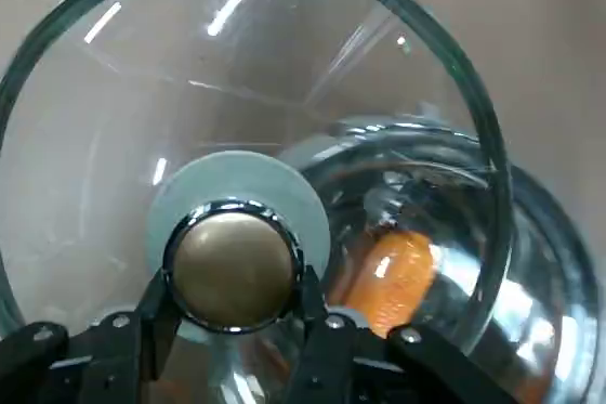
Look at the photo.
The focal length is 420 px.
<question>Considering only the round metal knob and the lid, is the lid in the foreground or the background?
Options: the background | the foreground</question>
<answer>the background</answer>
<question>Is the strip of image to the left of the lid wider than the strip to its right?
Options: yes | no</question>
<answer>no</answer>
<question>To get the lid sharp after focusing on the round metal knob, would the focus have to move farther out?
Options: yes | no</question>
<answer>yes</answer>
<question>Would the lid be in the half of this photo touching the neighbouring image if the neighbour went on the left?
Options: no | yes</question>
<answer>yes</answer>
